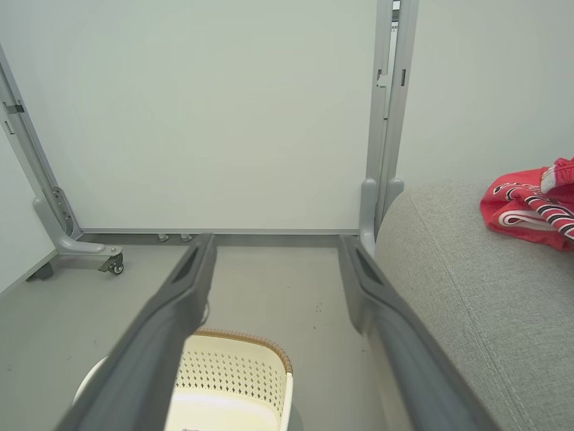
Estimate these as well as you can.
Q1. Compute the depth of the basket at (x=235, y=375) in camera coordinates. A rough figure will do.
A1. about 535 millimetres

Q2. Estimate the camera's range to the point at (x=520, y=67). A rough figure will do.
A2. about 675 millimetres

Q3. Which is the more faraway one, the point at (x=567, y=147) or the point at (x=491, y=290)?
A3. the point at (x=567, y=147)

